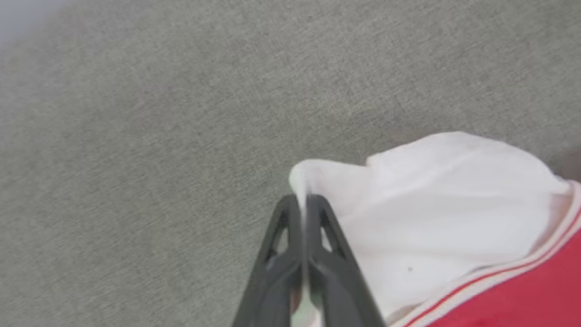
Give the 3D distance separating the spot at pixel (547, 58) and the spot at pixel (68, 266). (Unit: centimetres) Format: JSON
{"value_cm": 28.7}
If I'm looking through this camera, how far away is the spot at pixel (62, 222)? (Unit: centimetres) Format: JSON
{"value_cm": 20.1}
How far from the spot at pixel (268, 60) is the spot at pixel (78, 219)? (Unit: centimetres) Format: JSON
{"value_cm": 13.7}
How far do you reckon the spot at pixel (253, 190) is from the spot at pixel (62, 222)? (Unit: centimetres) Format: JSON
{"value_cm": 10.9}
Can you tell how far the spot at pixel (253, 190) is from the camera? (Unit: centimetres) Format: JSON
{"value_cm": 19.3}
